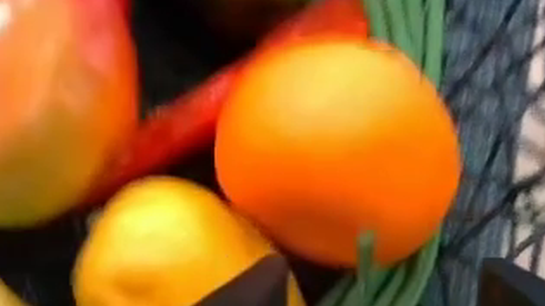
pixel [118, 251] depth value ... 14.7 centimetres
pixel [452, 260] distance to camera ... 23.1 centimetres
distance from camera to pixel [320, 123] ... 15.2 centimetres
farther target (pixel [64, 279], pixel [324, 121]) ... pixel [64, 279]
camera-to-pixel [426, 47] distance ... 21.3 centimetres
depth reading for pixel [236, 235] ... 16.3 centimetres
